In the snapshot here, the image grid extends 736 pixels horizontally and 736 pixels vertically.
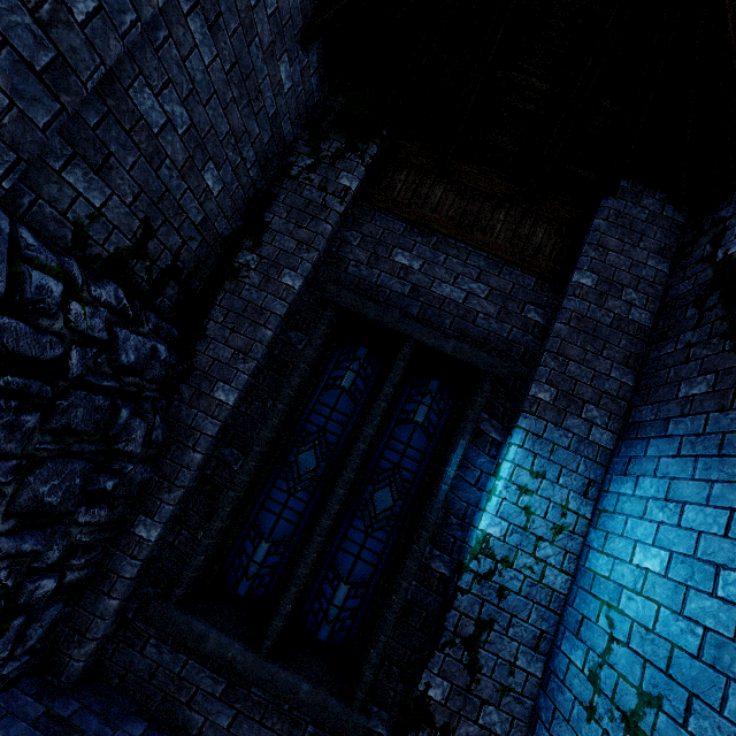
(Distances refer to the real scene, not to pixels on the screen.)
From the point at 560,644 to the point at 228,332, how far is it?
454 centimetres

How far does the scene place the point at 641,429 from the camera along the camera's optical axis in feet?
12.2

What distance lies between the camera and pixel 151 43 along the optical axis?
2625mm

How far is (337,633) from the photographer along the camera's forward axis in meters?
3.96

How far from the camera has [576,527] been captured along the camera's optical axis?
3.63m

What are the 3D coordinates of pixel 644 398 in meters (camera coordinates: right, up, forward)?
(2.92, -0.32, 3.88)

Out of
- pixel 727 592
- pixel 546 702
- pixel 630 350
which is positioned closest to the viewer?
pixel 727 592

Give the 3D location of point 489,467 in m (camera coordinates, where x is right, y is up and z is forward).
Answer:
(1.33, -1.09, 4.04)

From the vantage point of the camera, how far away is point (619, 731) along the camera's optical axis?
255 cm

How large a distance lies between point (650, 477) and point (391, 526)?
2.58 m

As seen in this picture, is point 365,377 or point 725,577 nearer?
point 725,577

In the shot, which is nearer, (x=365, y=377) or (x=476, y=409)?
(x=476, y=409)

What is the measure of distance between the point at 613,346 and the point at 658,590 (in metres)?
2.38

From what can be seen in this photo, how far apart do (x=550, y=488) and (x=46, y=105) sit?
4754 millimetres

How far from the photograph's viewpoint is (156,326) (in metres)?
3.71

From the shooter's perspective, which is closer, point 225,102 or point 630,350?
point 225,102

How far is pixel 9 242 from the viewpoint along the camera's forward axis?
85.3 inches

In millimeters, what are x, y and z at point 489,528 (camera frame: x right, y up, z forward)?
(1194, -1579, 3621)

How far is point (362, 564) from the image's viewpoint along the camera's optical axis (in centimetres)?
412

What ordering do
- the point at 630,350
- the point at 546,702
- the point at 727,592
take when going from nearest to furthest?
the point at 727,592 → the point at 546,702 → the point at 630,350

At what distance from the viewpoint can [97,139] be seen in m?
2.57

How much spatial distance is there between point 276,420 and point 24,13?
3301 millimetres

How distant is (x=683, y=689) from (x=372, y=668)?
241cm
